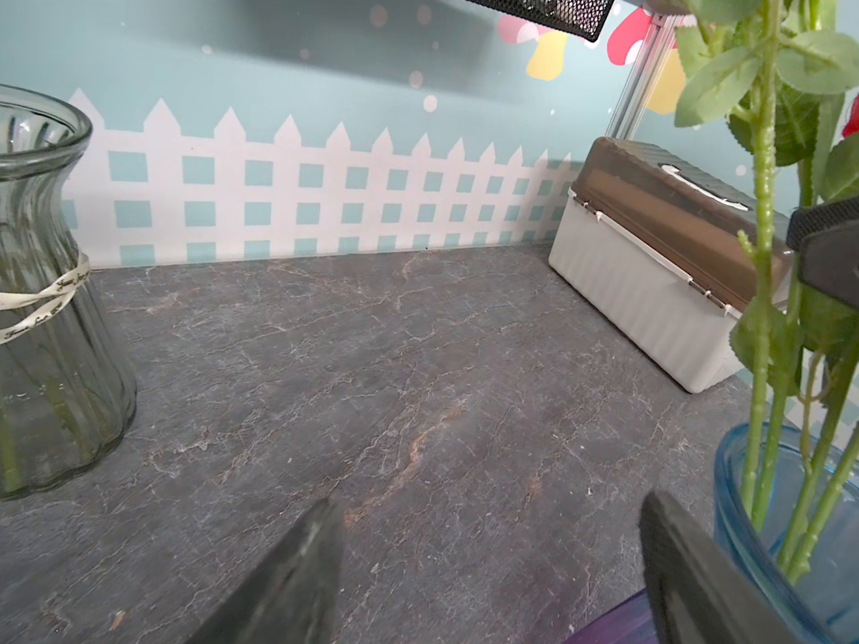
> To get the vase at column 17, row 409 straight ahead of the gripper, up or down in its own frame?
down
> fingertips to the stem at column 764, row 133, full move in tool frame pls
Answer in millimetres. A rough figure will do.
101 millimetres to the right, 59 millimetres up, 104 millimetres forward
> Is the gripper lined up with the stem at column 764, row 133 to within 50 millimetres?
nope
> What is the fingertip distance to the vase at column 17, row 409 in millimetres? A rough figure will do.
approximately 306 millimetres
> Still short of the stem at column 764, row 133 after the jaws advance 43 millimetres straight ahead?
yep
